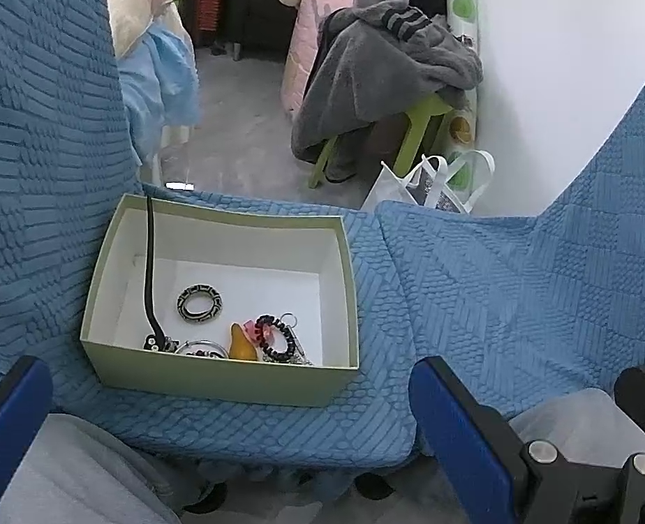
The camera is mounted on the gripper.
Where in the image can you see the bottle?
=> I can't find the bottle in this picture.
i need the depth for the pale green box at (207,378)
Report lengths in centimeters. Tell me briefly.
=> Looking through the camera, the pale green box at (207,378) is about 36.7 cm away.
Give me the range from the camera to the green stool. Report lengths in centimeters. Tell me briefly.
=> The green stool appears at a camera distance of 97.4 cm.
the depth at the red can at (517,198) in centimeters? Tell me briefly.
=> I can't find the red can in this picture.
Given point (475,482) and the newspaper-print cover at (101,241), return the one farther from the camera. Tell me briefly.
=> I can't answer that: there isn't a newspaper-print cover in the photo.
